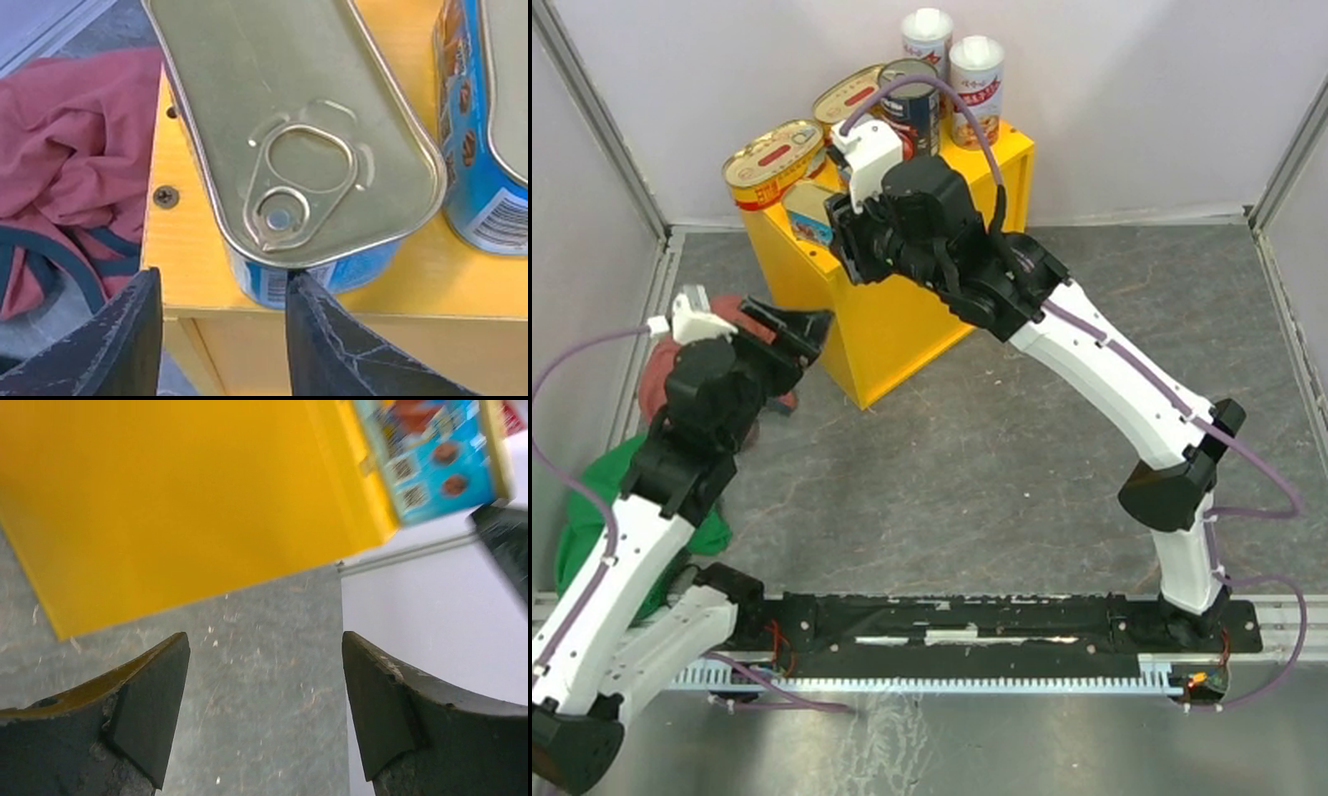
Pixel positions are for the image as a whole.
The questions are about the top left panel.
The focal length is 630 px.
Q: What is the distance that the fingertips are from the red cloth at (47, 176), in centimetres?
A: 40.1 cm from the fingertips.
